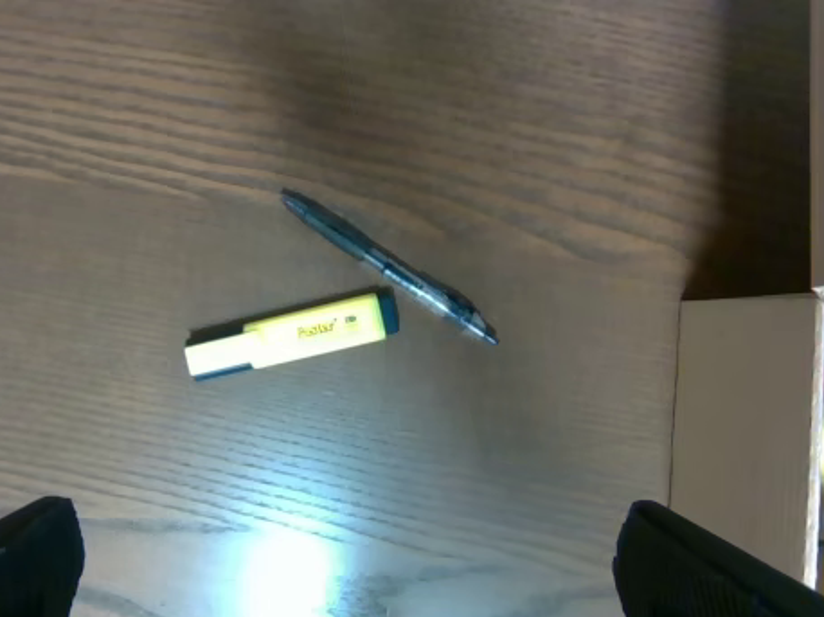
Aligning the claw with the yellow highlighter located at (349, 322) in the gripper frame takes 0.3 centimeters to the right and 6.7 centimeters down.
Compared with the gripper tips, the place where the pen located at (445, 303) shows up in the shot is higher.
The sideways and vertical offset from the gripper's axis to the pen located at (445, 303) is 5.6 centimeters to the right and 5.9 centimeters down.
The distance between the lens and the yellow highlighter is 31.7 centimeters.
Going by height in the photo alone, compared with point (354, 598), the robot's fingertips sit higher.
